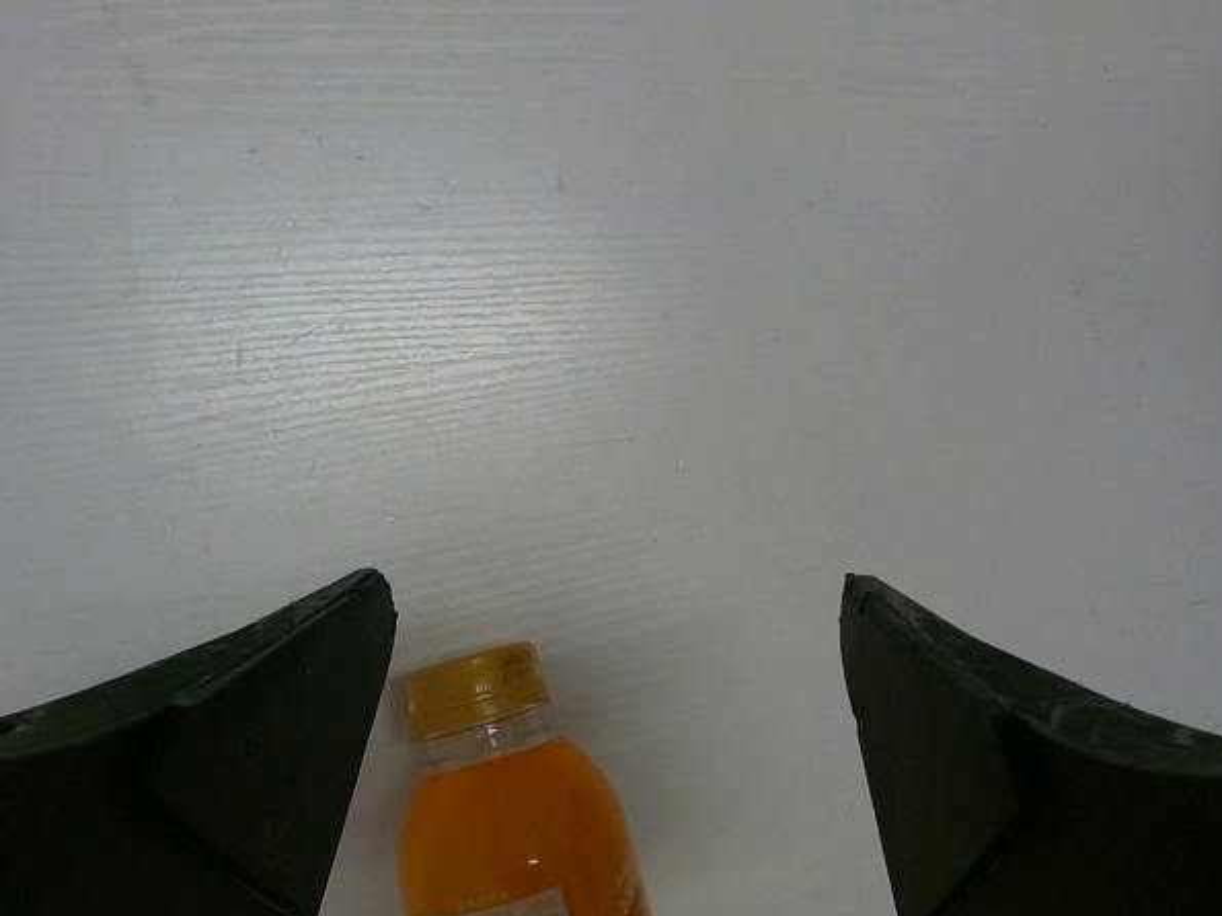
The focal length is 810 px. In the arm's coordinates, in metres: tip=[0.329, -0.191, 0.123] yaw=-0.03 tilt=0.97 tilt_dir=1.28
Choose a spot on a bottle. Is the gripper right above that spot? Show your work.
Bottle: at (522, 888)
Spot straight below the gripper: (501, 566)
Offset right in the picture ≈ -0.006 m, ignoring height (the point only appears right of the landing spot because of the viewpoint)
Offset up in the picture ≈ -0.075 m
Picture right, in the arm's axes = (cos(yaw), sin(yaw)) = (cos(-0.03), sin(-0.03)) = (1.000, -0.030)
Picture up, in the arm's axes = (-sin(yaw), cos(yaw)) = (0.030, 1.000)
Move = offset right × picture right + offset up × picture up = -0.006 × (1.000, -0.030) + (-0.075) × (0.030, 1.000) = (-0.008, -0.075) m
Target = tip + move = (0.329, -0.191) + (-0.008, -0.075) = (0.321, -0.266) m
Length of the move = √((-0.008)² + (-0.075)²) = 0.075 m
Lined up (within 0.02 m)? 0.075 ≥ 0.02, so no
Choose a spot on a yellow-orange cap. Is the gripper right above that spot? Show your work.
Yellow-orange cap: at (485, 687)
Spot straight below the gripper: (501, 566)
Offset right in the picture ≈ -0.011 m
Offset up in the picture ≈ -0.030 m
Picture right, in the arm's axes = (cos(yaw), sin(yaw)) = (cos(-0.03), sin(-0.03)) = (1.000, -0.030)
Picture up, in the arm's axes = (-sin(yaw), cos(yaw)) = (0.030, 1.000)
Move = offset right × picture right + offset up × picture up = -0.011 × (1.000, -0.030) + (-0.030) × (0.030, 1.000) = (-0.012, -0.030) m
Target = tip + move = (0.329, -0.191) + (-0.012, -0.030) = (0.317, -0.221) m
Length of the move = √((-0.012)² + (-0.030)²) = 0.032 m
Lined up (within 0.02 m)? 0.032 ≥ 0.02, so no
